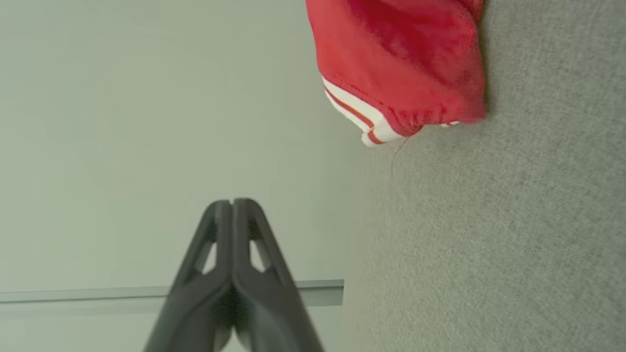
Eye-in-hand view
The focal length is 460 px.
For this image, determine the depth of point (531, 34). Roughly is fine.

8 in.

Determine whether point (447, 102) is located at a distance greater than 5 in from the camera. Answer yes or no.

Yes.

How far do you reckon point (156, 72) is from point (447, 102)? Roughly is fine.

13 in.

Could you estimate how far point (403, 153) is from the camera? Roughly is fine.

12 in.

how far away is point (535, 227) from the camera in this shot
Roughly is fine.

8 in.

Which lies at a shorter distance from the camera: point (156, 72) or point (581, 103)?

Point (581, 103).

